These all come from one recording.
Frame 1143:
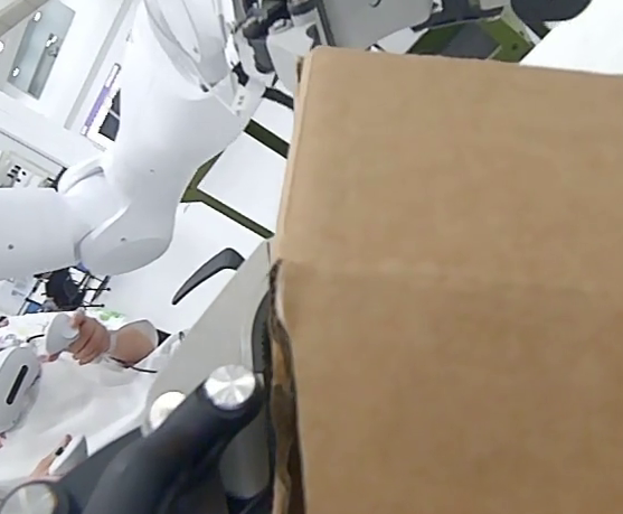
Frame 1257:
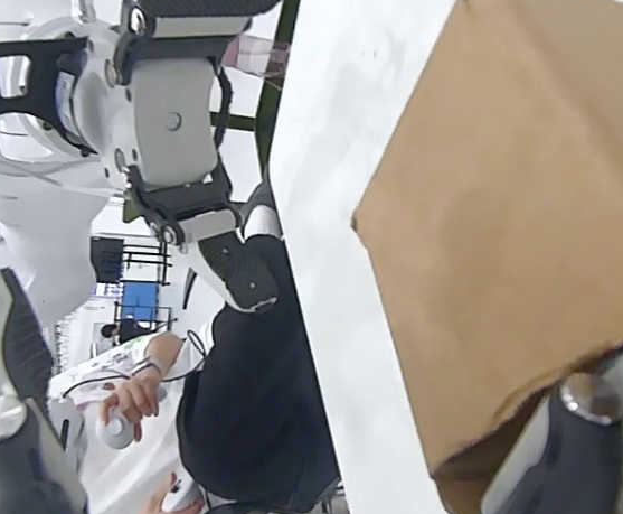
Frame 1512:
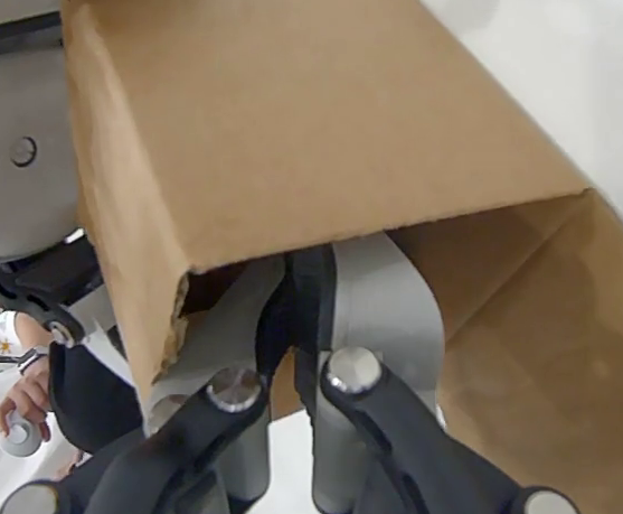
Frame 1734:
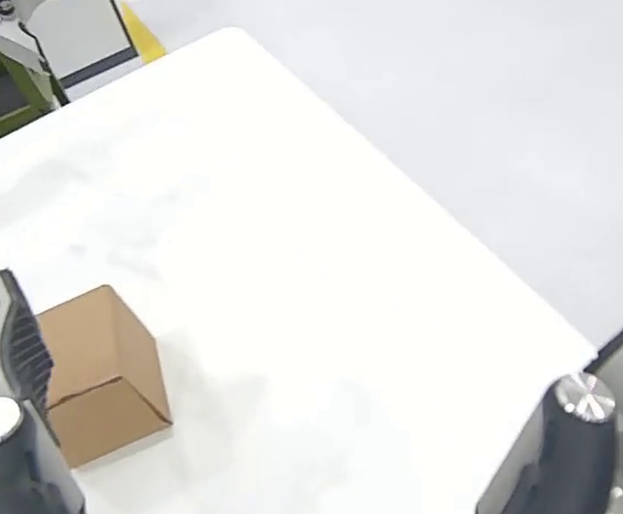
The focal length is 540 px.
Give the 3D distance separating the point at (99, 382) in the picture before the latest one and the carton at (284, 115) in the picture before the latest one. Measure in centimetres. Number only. 55.6
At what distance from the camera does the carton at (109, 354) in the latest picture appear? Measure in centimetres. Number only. 35.2
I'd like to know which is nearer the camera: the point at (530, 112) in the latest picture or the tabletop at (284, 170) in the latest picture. tabletop at (284, 170) in the latest picture
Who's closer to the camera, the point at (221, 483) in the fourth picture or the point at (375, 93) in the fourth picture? point at (221, 483) in the fourth picture
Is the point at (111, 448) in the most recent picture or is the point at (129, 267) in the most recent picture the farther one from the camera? point at (129, 267) in the most recent picture
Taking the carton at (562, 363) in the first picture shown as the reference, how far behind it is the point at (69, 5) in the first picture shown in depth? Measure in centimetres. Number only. 588.2
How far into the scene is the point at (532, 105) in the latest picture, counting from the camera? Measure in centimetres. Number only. 143.8
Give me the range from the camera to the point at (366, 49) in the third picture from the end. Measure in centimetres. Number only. 36.6
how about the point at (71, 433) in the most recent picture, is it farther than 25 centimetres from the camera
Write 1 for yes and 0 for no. 1
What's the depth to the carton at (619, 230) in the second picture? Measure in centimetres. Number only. 7.8
